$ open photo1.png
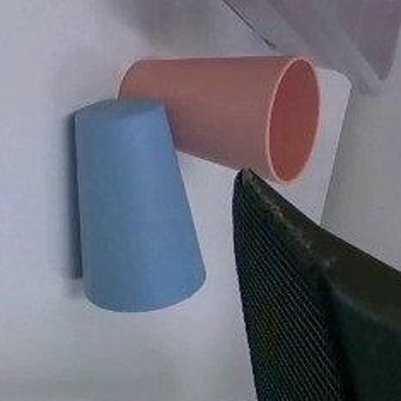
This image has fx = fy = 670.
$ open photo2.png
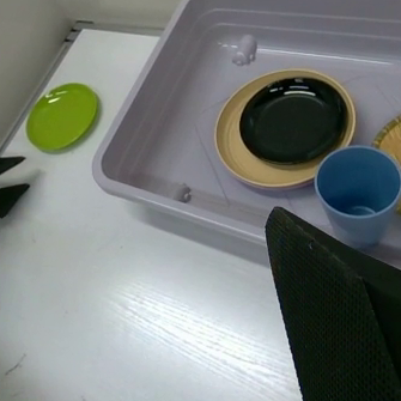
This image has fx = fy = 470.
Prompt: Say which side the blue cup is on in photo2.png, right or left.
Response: Right.

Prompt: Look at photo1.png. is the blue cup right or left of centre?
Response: Left.

